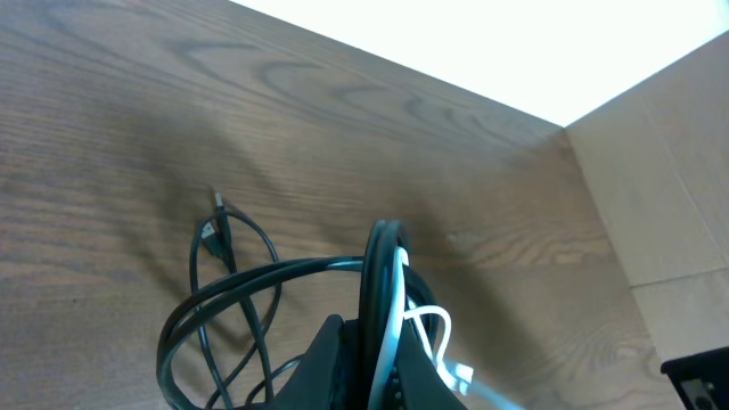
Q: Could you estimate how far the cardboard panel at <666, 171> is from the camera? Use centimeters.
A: 75.8 centimeters
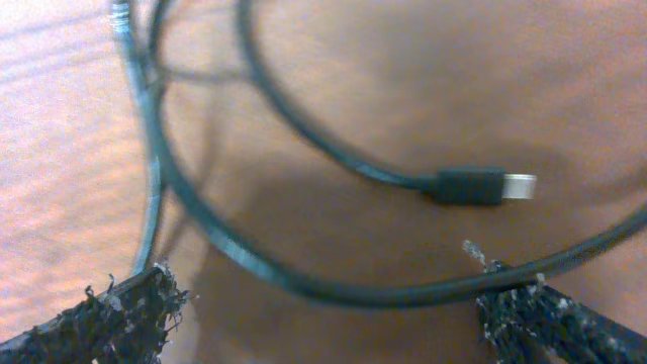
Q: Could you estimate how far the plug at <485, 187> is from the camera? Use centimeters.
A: 9.8 centimeters
